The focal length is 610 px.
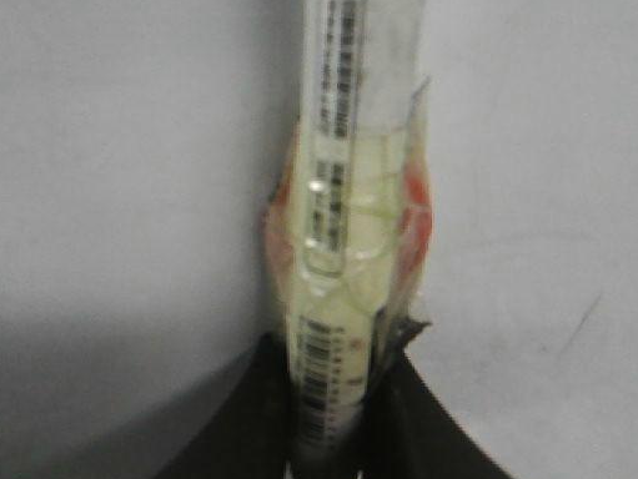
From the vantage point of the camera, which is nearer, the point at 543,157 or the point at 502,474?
the point at 502,474

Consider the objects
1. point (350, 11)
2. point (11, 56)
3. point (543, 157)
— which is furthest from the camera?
point (543, 157)

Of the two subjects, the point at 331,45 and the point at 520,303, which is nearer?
the point at 331,45

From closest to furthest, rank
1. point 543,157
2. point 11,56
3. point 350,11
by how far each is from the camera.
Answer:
1. point 350,11
2. point 11,56
3. point 543,157

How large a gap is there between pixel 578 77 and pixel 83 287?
94 mm

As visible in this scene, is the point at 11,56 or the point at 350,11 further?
the point at 11,56

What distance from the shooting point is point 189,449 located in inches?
3.07

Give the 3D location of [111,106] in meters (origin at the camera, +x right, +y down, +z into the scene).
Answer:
(-0.032, -0.021, 0.097)

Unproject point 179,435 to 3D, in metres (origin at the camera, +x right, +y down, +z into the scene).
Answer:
(-0.027, 0.038, 0.123)

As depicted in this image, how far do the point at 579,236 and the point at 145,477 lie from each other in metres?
0.10

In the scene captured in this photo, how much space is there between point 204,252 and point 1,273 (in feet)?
0.11

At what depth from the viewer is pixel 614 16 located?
10.3 centimetres

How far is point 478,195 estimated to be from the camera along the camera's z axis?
0.11 meters

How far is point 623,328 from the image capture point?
0.429 feet

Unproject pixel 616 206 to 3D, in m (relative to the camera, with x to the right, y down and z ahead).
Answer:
(0.057, -0.006, 0.118)

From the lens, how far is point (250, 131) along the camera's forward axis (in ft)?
0.33

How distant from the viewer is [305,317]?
9.0 cm

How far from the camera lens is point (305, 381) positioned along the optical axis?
0.10 meters

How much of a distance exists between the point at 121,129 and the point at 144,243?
0.02 m

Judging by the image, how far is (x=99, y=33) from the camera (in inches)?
3.62

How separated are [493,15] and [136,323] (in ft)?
0.27

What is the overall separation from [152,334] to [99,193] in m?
0.03

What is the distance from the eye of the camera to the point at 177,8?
0.09 meters
